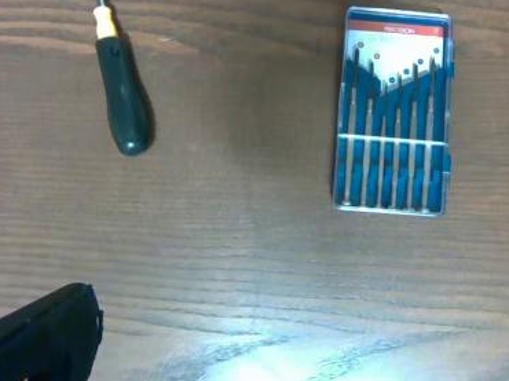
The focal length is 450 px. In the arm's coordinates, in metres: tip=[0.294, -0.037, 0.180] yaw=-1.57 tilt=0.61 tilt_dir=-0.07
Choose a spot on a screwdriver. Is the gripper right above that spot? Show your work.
Screwdriver: at (125, 96)
Going straight down, the gripper lands at: (303, 251)
Gap right in the image ≈ -0.111 m
Gap up in the image ≈ 0.094 m
Image right, in the arm's axes = (cos(yaw), sin(yaw)) = (cos(-1.57), sin(-1.57)) = (0.001, -1.000)
Image up, in the arm's axes = (-sin(yaw), cos(yaw)) = (1.000, 0.001)
Move = gap right × image right + gap up × image up = -0.111 × (0.001, -1.000) + 0.094 × (1.000, 0.001) = (0.094, 0.111) m
Target = tip + move = (0.294, -0.037) + (0.094, 0.111) = (0.388, 0.074) m
Length of the move = √(0.094² + 0.111²) = 0.145 m
Lined up (within 0.02 m)? 0.145 ≥ 0.02, so no
